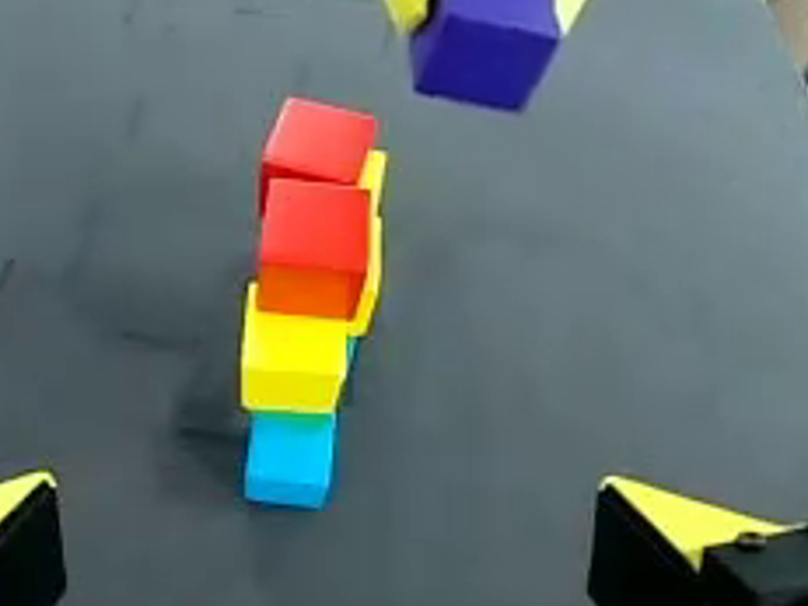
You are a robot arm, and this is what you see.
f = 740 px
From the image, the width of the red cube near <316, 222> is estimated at 0.030 metres.
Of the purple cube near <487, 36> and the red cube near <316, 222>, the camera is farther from the red cube.
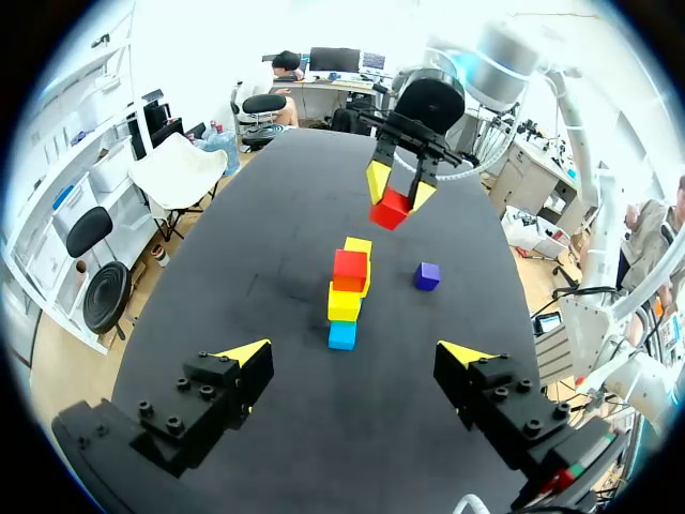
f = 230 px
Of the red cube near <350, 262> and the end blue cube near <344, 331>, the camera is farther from the end blue cube.
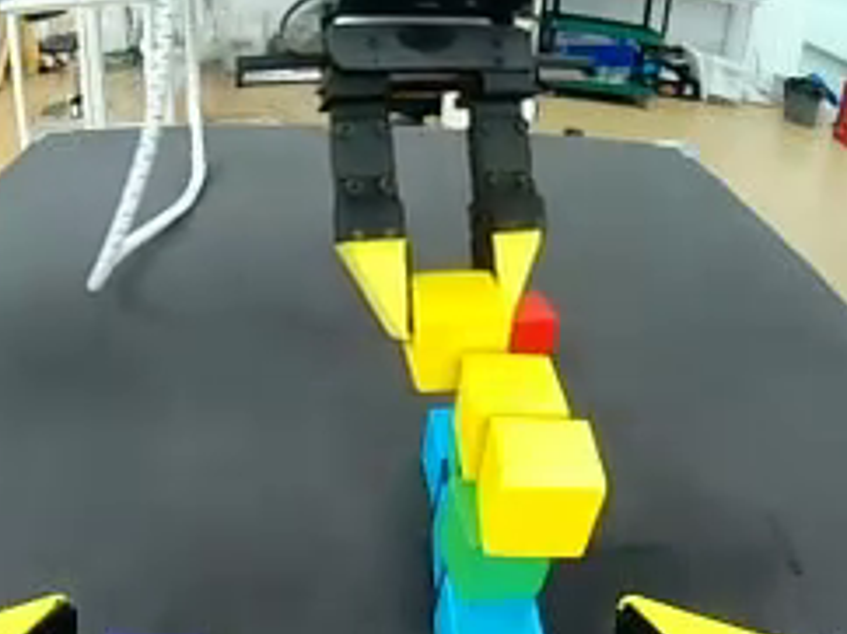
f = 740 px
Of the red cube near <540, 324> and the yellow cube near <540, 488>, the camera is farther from the red cube.
